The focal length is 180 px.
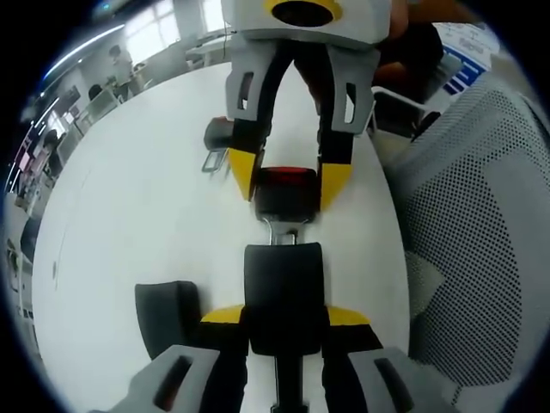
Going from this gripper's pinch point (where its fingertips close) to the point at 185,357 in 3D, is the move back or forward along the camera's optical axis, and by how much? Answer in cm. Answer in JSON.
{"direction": "back", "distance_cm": 6.8}

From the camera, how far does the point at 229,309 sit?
98 millimetres

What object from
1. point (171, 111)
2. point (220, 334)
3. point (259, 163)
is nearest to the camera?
point (220, 334)

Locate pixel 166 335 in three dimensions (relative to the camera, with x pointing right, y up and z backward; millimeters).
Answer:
(-81, -81, -90)

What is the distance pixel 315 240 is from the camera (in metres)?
0.148

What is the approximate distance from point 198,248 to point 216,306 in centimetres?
5.2

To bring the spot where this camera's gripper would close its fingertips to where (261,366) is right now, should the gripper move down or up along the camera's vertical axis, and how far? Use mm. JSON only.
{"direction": "down", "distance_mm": 51}

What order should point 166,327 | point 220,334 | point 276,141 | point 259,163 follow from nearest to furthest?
point 220,334 → point 166,327 → point 259,163 → point 276,141

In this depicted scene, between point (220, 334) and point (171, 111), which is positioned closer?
point (220, 334)

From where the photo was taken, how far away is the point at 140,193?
0.173m

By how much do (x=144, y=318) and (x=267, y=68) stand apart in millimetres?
200

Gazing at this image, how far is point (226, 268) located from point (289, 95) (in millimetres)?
276

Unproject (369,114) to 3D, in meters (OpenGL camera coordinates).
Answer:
(0.060, 0.072, -0.100)

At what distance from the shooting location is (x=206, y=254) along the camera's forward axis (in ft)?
0.468

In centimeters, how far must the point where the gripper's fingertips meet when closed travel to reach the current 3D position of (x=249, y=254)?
4.3

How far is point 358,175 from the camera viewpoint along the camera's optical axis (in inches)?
7.00

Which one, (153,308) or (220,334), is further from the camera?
(153,308)

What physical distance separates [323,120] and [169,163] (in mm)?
187

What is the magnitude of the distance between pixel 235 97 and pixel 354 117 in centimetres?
8.4

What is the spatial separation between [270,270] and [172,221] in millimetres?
114

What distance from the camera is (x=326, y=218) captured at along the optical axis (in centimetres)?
15.7

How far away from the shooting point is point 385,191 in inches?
6.70

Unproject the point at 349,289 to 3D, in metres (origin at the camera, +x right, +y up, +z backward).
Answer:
(0.053, -0.055, -0.129)

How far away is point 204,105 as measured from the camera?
0.252m

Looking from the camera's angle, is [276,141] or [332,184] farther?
[276,141]

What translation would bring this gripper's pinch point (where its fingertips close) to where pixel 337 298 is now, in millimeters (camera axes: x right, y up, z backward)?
(39, -3, -11)

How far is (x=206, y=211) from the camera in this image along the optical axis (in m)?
0.160
